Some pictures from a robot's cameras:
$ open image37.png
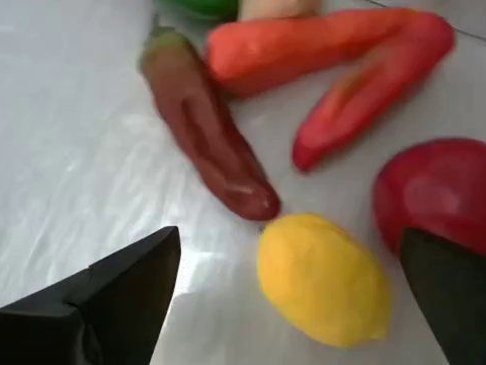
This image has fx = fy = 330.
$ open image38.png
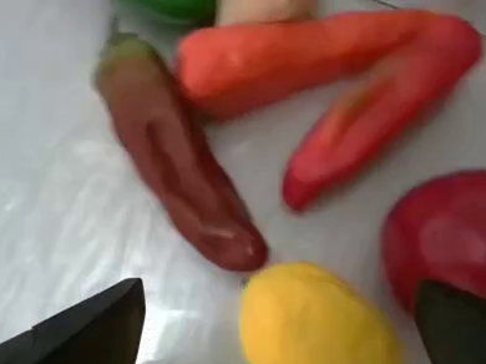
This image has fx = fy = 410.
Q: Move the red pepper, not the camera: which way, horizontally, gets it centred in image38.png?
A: left
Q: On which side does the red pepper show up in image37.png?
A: right
